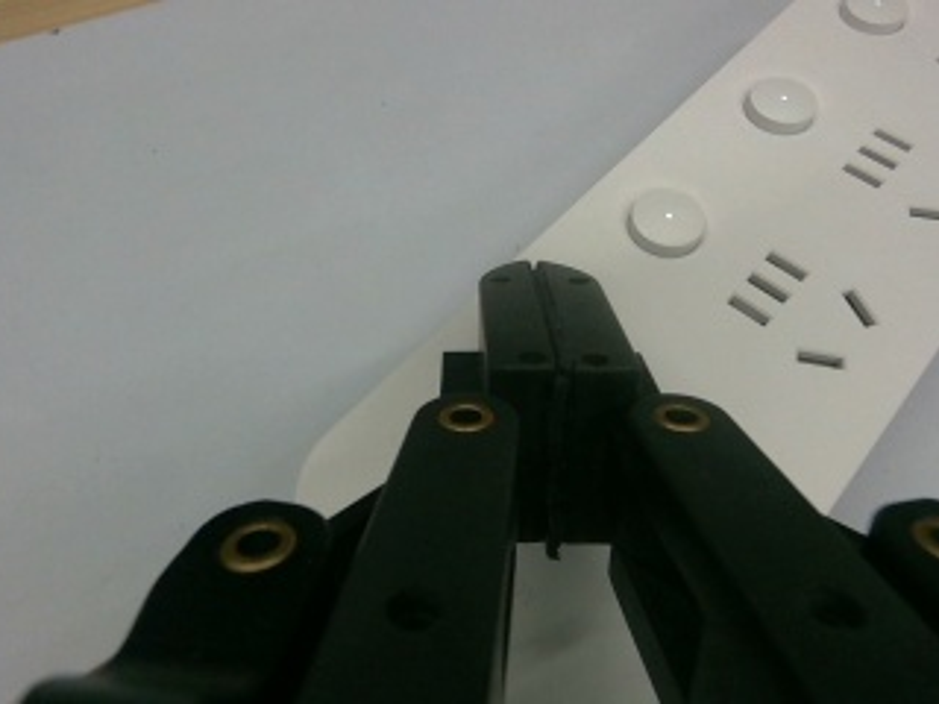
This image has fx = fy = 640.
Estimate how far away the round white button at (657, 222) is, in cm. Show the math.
Physical size ≈ 1.5 cm
Edges: (629, 222), (705, 222)
Size in pixels = 705 - 629 = 76 px
Distance = focal length × physical size / size in pixels = 640 × 1.5 / 76 = 12.6 cm
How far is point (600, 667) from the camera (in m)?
0.11
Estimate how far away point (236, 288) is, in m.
0.16
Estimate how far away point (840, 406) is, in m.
0.10
